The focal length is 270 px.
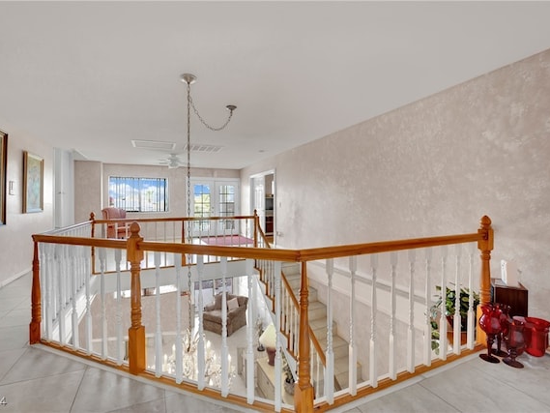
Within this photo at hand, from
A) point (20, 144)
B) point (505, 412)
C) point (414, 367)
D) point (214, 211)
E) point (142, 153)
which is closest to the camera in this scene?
point (505, 412)

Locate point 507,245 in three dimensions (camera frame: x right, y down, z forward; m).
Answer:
(2.02, 0.34, 2.49)

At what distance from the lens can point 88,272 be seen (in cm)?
203

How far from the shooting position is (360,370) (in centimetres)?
406

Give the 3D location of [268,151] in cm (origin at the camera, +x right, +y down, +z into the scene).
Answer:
(-17, -125, 620)

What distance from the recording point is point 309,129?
445 cm

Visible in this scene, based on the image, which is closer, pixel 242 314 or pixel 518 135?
pixel 518 135

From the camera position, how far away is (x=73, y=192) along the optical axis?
7054mm

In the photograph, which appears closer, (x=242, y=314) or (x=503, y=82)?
(x=503, y=82)

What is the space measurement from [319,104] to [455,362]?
2.83 m

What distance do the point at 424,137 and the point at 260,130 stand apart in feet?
7.67

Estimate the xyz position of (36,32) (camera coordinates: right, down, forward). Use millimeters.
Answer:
(-1669, -1215, 1823)

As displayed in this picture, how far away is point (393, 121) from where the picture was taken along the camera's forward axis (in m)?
3.57

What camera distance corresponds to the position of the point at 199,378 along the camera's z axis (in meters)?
1.69

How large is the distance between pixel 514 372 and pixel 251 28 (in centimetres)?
303

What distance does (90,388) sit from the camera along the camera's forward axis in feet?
5.57

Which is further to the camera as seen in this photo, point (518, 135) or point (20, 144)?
point (20, 144)

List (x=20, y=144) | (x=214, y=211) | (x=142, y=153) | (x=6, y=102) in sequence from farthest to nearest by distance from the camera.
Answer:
(x=214, y=211), (x=142, y=153), (x=20, y=144), (x=6, y=102)

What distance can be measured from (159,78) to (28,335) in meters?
2.65

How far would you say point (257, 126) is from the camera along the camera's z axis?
4214 mm

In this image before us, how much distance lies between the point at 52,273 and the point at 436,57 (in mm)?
3727

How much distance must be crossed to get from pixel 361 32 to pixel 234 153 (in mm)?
4605

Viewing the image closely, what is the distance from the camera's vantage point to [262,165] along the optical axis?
7.57 m
